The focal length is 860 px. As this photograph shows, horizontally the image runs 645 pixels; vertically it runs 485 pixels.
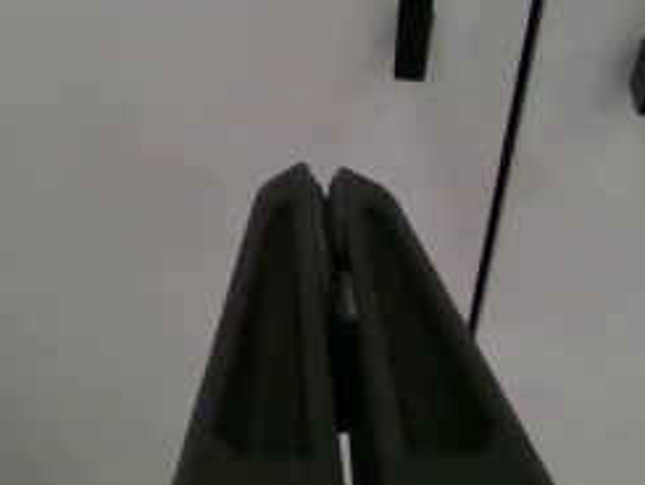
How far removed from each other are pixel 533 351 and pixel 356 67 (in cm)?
16.9

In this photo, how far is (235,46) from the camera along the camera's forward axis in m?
0.32

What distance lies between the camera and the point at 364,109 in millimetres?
331

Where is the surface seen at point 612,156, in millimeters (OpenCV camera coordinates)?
(110, -33, 337)

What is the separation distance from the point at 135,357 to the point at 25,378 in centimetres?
7.4

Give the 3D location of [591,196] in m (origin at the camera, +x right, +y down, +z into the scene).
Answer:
(0.106, -0.018, 0.349)

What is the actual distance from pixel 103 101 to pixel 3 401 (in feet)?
0.74

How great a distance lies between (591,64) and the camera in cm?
31.3

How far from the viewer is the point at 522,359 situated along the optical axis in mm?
411

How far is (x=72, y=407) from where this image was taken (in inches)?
18.74

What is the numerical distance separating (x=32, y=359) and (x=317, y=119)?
22.4 cm

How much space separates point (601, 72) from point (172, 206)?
18.3 cm

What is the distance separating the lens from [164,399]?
458 millimetres

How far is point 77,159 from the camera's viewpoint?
362mm

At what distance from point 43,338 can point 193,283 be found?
100 mm

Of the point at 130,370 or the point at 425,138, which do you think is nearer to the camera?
the point at 425,138

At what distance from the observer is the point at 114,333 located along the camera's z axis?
1.412 feet

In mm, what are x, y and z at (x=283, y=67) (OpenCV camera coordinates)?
(-16, -66, 323)

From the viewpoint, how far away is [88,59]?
12.99 inches

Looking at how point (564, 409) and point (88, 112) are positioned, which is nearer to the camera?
point (88, 112)

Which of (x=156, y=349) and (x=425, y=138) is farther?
(x=156, y=349)
